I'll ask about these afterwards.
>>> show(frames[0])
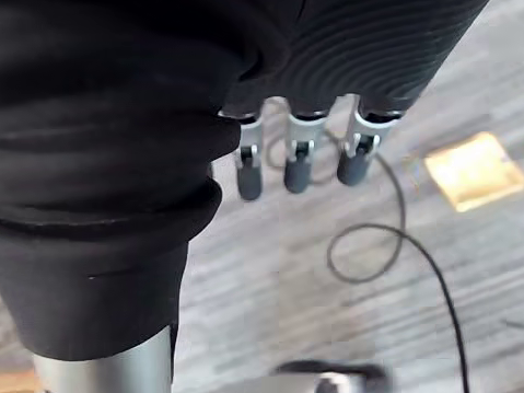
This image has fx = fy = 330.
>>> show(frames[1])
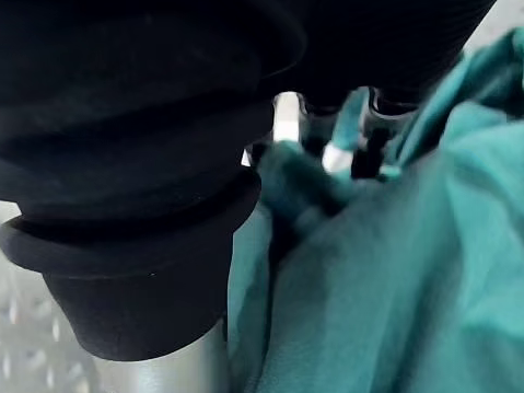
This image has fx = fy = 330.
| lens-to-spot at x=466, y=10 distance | 71mm |
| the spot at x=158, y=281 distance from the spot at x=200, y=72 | 40mm |
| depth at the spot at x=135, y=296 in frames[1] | 65mm |
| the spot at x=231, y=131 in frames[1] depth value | 63mm |
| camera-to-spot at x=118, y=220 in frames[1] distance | 61mm |
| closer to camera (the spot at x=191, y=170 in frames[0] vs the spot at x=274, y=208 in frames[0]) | the spot at x=191, y=170 in frames[0] |
